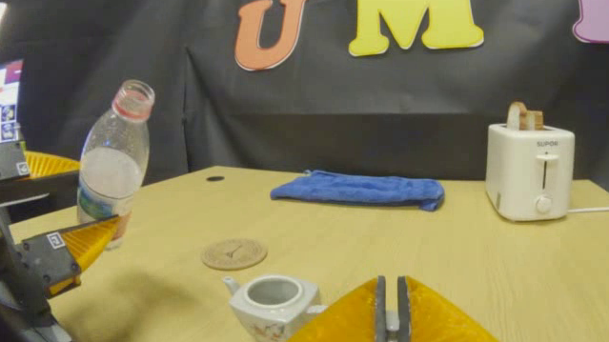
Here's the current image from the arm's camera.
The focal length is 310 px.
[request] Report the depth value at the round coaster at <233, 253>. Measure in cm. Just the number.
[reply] 40.4
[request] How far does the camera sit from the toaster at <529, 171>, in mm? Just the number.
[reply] 349
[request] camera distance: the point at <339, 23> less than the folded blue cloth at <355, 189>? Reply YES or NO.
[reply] NO
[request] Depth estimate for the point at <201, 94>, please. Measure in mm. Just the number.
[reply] 1118
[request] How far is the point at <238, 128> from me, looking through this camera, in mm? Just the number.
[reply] 1016
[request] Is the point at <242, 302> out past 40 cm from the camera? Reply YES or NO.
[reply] NO
